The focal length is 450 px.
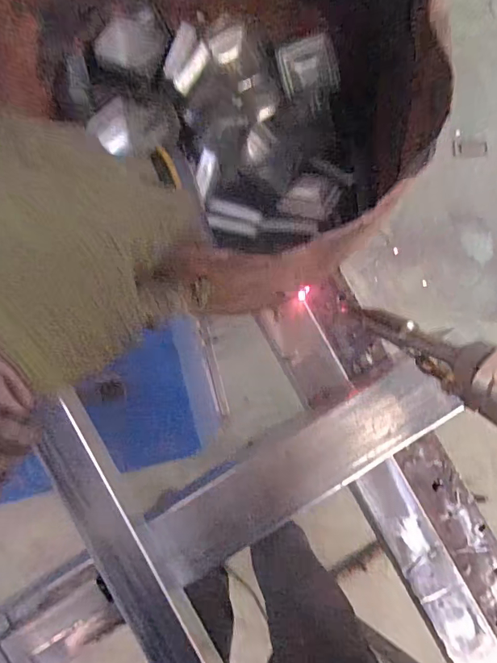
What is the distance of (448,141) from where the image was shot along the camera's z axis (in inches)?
45.76

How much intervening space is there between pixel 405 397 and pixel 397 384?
0.010m

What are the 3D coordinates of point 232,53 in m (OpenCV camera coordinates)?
(-0.013, -0.228, 0.373)

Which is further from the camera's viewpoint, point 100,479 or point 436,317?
point 436,317

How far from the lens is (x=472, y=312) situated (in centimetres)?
113.5

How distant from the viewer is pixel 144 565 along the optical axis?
0.919ft

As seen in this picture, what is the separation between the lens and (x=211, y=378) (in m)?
0.992

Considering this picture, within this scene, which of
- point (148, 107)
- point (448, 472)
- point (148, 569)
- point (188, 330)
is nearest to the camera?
point (148, 569)

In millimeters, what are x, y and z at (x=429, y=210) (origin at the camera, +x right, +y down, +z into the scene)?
(454, -305, 1140)

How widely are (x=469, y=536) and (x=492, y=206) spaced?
1020 millimetres

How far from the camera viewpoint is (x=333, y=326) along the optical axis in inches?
14.67

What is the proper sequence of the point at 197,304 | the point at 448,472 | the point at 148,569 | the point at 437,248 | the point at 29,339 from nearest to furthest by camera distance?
the point at 29,339 → the point at 197,304 → the point at 148,569 → the point at 448,472 → the point at 437,248

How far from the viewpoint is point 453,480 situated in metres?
0.368

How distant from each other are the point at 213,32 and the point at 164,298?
27.3 centimetres

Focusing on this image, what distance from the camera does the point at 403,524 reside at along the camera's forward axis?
0.364 m

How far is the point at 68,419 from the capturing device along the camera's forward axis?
28.3 centimetres

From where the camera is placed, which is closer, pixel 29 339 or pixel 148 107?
pixel 29 339

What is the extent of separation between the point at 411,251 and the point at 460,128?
0.347 m

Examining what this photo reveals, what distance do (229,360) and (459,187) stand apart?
729 millimetres

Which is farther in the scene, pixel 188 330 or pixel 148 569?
pixel 188 330

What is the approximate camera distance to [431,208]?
114.0cm

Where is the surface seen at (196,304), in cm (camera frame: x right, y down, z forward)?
(-2.8, -1.5, 24.7)

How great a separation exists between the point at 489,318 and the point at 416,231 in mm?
284
